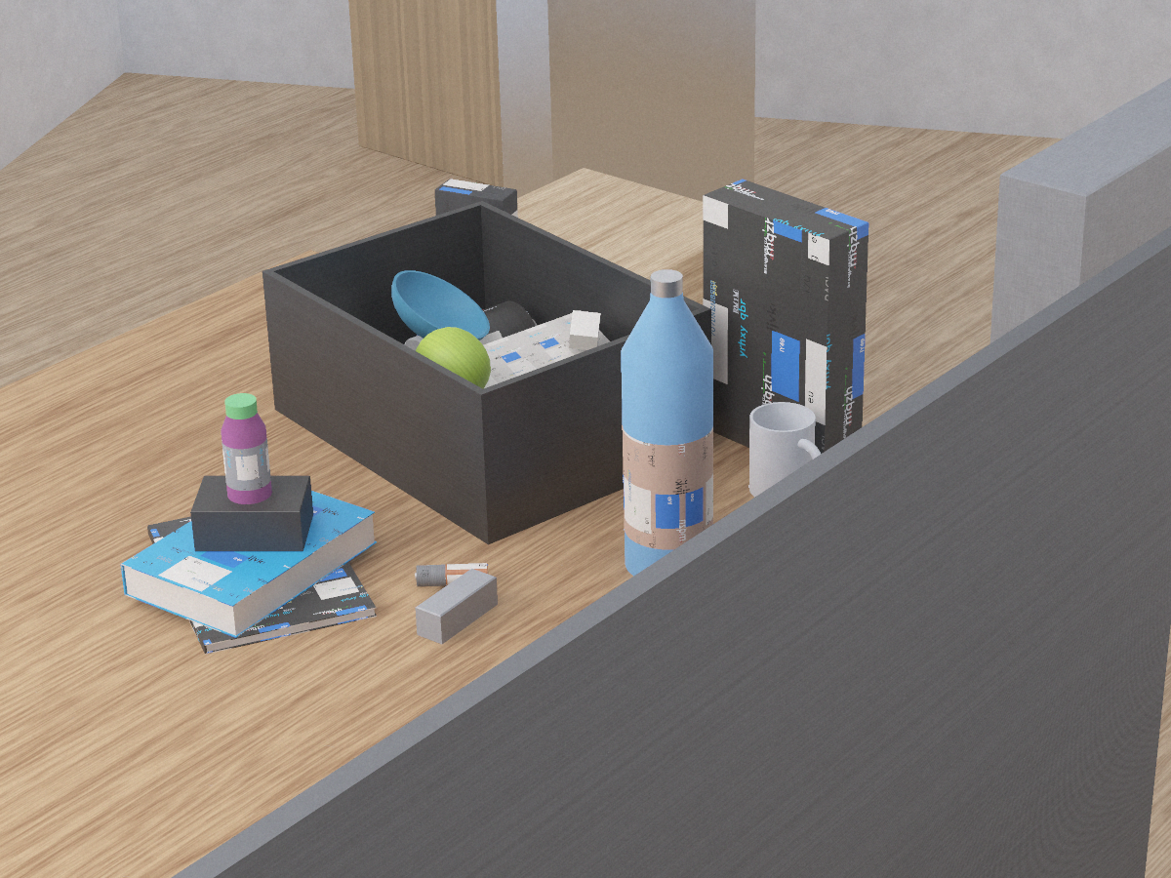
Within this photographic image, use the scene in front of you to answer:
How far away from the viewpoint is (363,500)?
2.575 m

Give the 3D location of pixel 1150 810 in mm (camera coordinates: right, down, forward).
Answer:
(601, 395, 2621)

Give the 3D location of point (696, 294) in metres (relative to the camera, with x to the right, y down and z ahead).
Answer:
(0.185, -0.242, 4.115)

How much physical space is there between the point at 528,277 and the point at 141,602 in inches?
25.45

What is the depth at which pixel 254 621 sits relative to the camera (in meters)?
2.343

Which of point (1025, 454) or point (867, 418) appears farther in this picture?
point (867, 418)

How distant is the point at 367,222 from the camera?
18.343 ft

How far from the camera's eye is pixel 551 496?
8.271ft

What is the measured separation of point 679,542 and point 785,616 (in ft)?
1.635

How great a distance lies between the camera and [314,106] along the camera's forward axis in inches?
247.11

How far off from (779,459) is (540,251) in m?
0.423

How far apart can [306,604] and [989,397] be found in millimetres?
711

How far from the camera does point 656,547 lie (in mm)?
2393

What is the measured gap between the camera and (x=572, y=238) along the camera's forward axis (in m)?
4.144

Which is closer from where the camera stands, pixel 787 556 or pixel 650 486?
pixel 787 556

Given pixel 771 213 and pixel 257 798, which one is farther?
pixel 771 213

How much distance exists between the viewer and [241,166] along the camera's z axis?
5.921 m
